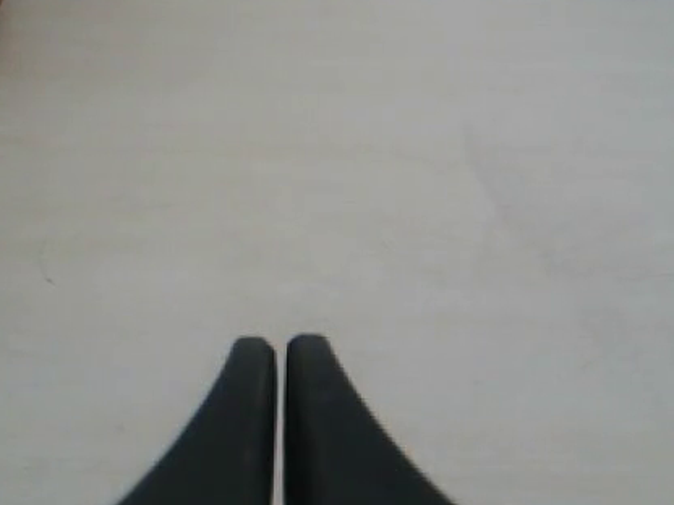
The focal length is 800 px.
For this image, determine the depth of the spot at (183, 203). Give it in millimetres.
429

Tell me the distance from the viewpoint to the spot at (321, 368). Give it in millimetres.
106

What's the depth of the spot at (579, 5) in this frame? Give it in millimetres.
652

Work out how far the spot at (635, 144) is from the camera's viewpoint. Give it in millimetres.
494

Need the farther of the spot at (399, 81) and the spot at (470, 248) from the camera.
spot at (399, 81)

If I'm looking through this camera, how far away is the spot at (519, 133)? Give it in millimetres.
499

